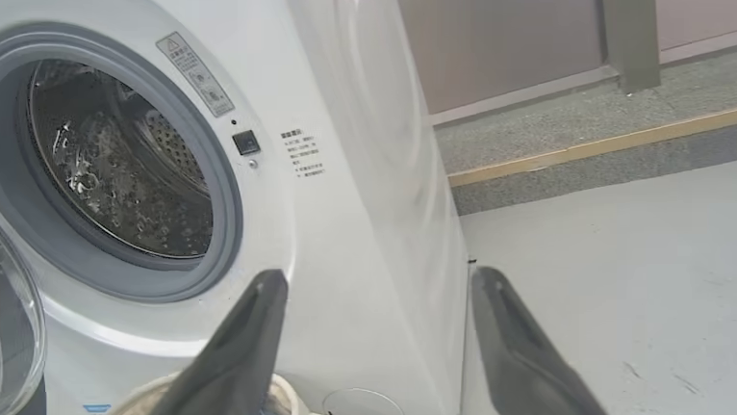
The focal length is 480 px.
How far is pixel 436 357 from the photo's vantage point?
1.923ft

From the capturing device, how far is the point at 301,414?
515 millimetres

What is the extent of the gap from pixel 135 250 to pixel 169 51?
35.8cm

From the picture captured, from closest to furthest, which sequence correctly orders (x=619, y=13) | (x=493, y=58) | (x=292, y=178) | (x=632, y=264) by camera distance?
(x=292, y=178) → (x=632, y=264) → (x=619, y=13) → (x=493, y=58)

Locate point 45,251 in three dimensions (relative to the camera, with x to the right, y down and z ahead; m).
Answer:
(-0.414, 0.057, 0.609)

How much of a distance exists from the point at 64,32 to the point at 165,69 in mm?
103

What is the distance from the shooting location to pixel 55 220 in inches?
24.69

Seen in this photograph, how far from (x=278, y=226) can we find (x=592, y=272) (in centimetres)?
60.0

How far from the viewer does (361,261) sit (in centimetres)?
49.0

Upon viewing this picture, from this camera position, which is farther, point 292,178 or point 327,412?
point 327,412

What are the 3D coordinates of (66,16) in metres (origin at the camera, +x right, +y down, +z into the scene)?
(-0.278, -0.175, 0.437)

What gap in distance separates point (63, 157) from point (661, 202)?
1.053 metres

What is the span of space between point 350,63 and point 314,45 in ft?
0.289

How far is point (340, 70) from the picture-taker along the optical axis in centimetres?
46.5

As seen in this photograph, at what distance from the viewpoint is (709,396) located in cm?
56.8

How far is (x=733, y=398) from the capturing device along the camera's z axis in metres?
0.555

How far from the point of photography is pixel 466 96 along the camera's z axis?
1409mm

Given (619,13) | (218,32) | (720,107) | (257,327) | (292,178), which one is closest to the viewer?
(257,327)

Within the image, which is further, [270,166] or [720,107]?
[720,107]

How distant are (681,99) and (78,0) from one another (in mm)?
1151

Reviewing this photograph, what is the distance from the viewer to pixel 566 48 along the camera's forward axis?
128.9 cm

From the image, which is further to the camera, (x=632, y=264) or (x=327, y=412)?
(x=632, y=264)

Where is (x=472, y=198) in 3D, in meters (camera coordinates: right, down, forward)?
(0.251, -0.020, 1.140)
